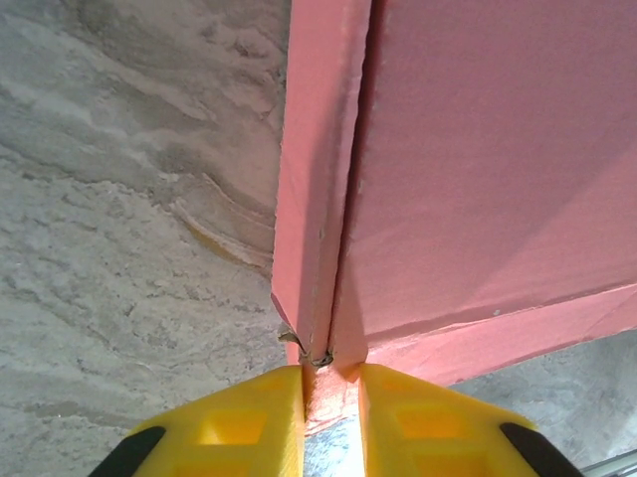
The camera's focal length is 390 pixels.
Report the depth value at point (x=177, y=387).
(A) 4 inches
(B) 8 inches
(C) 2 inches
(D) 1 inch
A

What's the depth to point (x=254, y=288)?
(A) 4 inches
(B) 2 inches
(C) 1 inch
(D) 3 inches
A

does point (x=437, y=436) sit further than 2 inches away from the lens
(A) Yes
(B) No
A

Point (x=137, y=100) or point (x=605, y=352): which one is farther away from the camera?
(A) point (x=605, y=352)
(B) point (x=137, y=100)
A

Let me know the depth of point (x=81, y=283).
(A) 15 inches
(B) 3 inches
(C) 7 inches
B

